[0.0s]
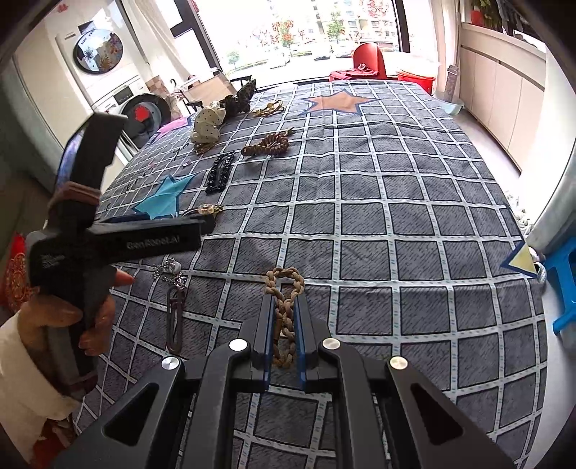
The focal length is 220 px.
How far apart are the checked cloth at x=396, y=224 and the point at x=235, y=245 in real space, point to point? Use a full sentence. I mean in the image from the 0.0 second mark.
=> From the checked cloth at x=396, y=224 to the point at x=235, y=245 it is 13.9 centimetres.
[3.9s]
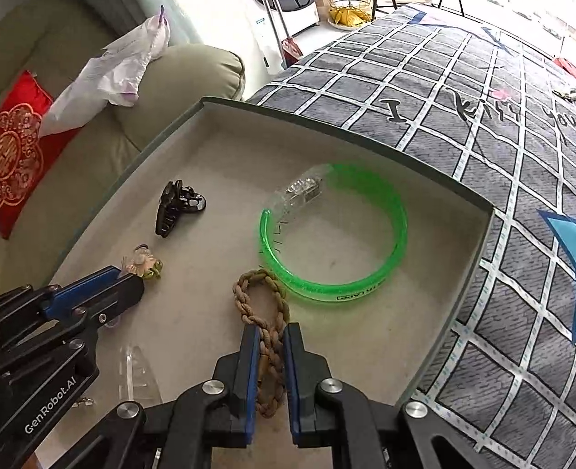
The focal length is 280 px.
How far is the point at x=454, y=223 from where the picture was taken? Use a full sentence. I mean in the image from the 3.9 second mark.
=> The distance from the camera to the point at x=454, y=223 is 12.1 centimetres.
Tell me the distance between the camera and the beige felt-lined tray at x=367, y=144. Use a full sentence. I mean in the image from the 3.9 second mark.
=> The estimated depth of the beige felt-lined tray at x=367, y=144 from the camera is 13.8 centimetres.
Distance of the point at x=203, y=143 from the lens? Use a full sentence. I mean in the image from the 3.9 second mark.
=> The point at x=203, y=143 is at a depth of 20.1 centimetres.
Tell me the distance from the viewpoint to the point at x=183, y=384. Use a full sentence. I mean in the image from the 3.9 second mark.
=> Along the camera's viewing axis, the point at x=183, y=384 is 12.4 centimetres out.
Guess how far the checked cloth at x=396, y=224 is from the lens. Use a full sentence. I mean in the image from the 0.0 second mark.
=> The picture puts the checked cloth at x=396, y=224 at a depth of 16.4 centimetres.
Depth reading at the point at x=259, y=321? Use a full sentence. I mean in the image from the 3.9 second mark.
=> The z-distance from the camera to the point at x=259, y=321 is 12.9 centimetres.
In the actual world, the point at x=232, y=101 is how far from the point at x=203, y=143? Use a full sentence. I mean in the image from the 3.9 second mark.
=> In the real scene, the point at x=232, y=101 and the point at x=203, y=143 are separated by 4.0 centimetres, point to point.
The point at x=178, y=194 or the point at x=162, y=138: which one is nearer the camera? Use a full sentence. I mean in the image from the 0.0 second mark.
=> The nearer to the camera, of the point at x=178, y=194 and the point at x=162, y=138, is the point at x=178, y=194.
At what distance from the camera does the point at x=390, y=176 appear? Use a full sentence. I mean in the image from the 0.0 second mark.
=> Looking through the camera, the point at x=390, y=176 is about 19.6 centimetres away.
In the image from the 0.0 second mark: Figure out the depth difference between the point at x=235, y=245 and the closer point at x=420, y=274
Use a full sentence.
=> The depth gap between the point at x=420, y=274 and the farther point at x=235, y=245 is 5.8 centimetres.
